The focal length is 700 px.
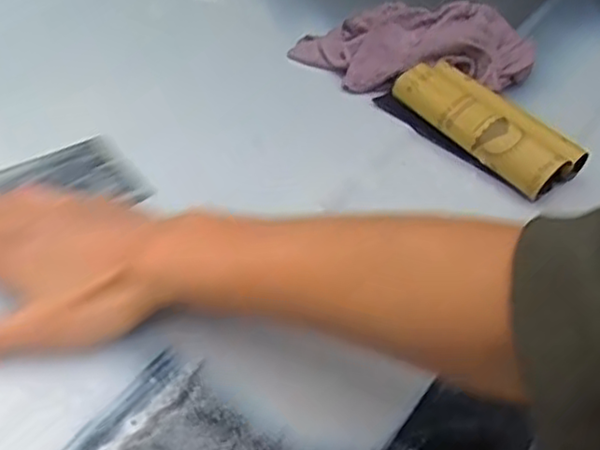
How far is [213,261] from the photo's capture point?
1.081 ft

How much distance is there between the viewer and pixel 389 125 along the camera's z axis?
0.540m

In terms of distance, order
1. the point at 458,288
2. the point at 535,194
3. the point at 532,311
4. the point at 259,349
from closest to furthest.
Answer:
the point at 532,311, the point at 458,288, the point at 259,349, the point at 535,194

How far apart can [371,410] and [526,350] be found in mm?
129

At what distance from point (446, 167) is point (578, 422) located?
301 millimetres

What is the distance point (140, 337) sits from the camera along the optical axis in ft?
1.213

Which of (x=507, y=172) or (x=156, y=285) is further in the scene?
(x=507, y=172)

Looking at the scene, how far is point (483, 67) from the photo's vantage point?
578 mm

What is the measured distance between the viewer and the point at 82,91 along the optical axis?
583 mm

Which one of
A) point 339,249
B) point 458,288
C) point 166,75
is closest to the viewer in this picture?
point 458,288

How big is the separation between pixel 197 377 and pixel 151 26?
1.274ft

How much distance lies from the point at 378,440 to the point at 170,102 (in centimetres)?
35.0

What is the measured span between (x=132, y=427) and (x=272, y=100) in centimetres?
31.3

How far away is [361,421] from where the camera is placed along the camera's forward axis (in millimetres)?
352

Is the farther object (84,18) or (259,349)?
(84,18)

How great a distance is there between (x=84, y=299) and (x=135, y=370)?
0.045 meters

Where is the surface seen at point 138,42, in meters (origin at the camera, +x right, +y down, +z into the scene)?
(-0.141, -0.160, 0.625)

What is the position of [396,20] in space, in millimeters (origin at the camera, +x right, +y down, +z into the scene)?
(80, -169, 583)

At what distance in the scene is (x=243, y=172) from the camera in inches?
20.82

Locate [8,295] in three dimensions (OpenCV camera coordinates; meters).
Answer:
(-0.148, 0.036, 0.361)

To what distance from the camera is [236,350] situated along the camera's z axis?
0.373 metres

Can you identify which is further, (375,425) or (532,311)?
(375,425)

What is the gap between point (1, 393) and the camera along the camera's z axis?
1.099ft
